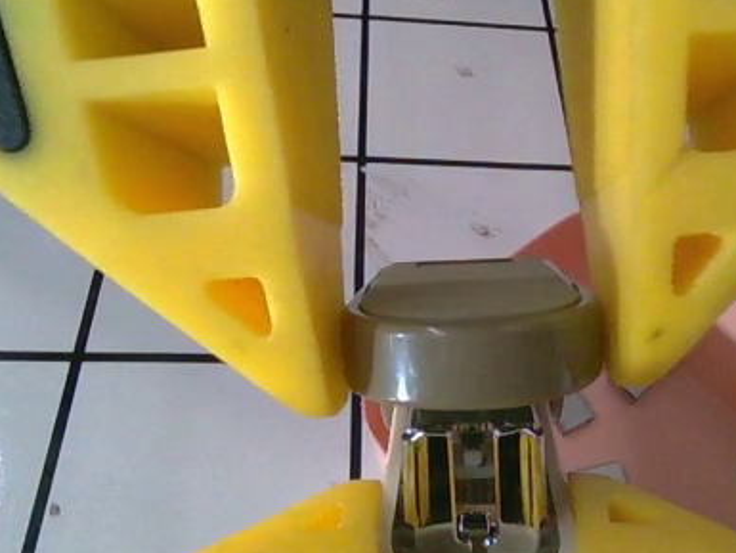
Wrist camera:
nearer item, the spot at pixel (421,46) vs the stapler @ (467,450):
The stapler @ (467,450)
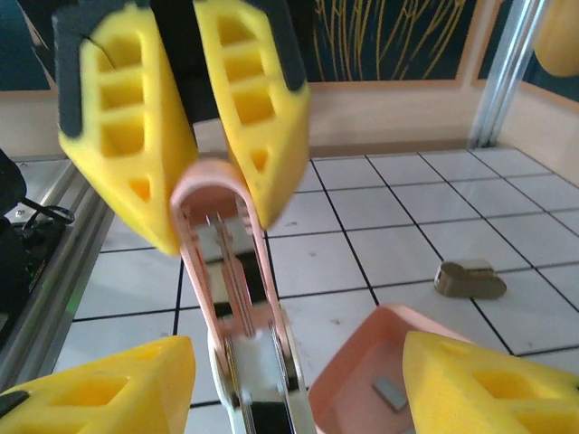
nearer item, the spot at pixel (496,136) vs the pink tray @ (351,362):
The pink tray @ (351,362)
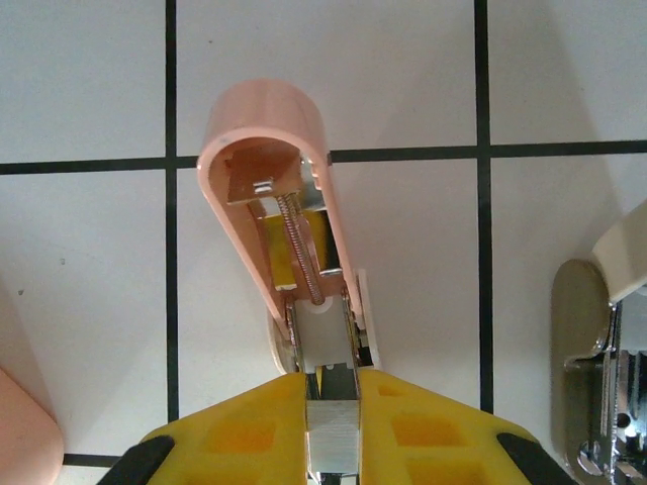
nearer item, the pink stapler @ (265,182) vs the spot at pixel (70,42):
The pink stapler @ (265,182)
